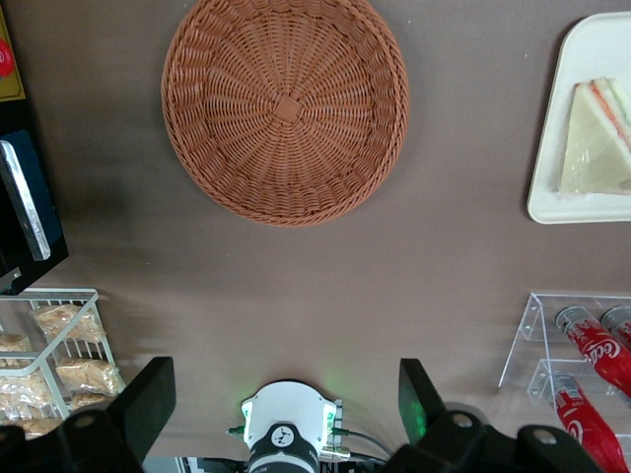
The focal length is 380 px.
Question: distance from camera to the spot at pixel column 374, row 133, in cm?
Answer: 49.3 cm

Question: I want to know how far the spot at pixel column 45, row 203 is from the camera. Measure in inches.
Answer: 20.0 in

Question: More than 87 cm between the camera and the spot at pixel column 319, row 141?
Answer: no

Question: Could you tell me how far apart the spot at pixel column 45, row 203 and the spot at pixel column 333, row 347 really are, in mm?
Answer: 500 mm

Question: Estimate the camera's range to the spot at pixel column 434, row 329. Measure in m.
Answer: 0.674 m

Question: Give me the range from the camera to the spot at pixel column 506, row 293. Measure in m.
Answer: 0.633 m

